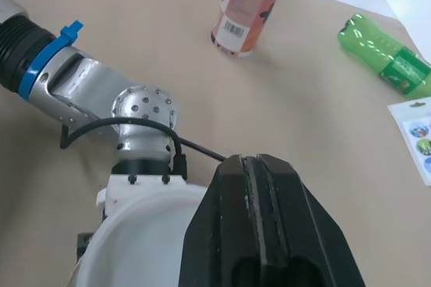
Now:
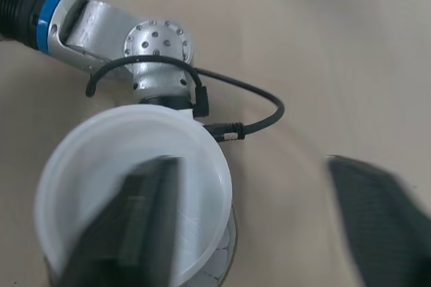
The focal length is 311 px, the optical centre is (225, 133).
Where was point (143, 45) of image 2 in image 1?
[133, 108]
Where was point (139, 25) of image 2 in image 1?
[130, 88]
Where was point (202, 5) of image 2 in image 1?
[180, 77]
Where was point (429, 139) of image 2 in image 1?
[369, 226]
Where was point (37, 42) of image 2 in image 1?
[19, 86]
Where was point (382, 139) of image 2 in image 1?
hidden
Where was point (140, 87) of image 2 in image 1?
[125, 148]
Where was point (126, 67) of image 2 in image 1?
[112, 126]
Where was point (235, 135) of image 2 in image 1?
hidden
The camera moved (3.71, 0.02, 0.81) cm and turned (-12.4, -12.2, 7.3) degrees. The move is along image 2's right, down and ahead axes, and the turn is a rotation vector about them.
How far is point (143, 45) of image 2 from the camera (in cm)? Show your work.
Same point in image 1: (133, 108)
Lens distortion: small
Corrected for the turn = (133, 108) rotated by (12.4, 12.2, -7.3) degrees = (193, 48)
Disparity in x = 193 - 143 = 50 px
Pixels from centre = 193 - 225 = -32 px
Depth = (focal length · move right - pixels from centre · move ahead) / disparity = (311 · 3.71 - (-32) · 0.81) / 50 = (1153.81 - (-25.92)) / 50 = 1179.73 / 50 = 23.6 cm
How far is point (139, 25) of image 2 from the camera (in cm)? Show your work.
Same point in image 1: (130, 88)
Lens distortion: small
Corrected for the turn = (130, 88) rotated by (12.4, 12.2, -7.3) degrees = (187, 28)
Disparity in x = 187 - 139 = 48 px
Pixels from centre = 187 - 225 = -38 px
Depth = (focal length · move right - pixels from centre · move ahead) / disparity = (311 · 3.71 - (-38) · 0.81) / 48 = (1153.81 - (-30.78)) / 48 = 1184.59 / 48 = 24.7 cm
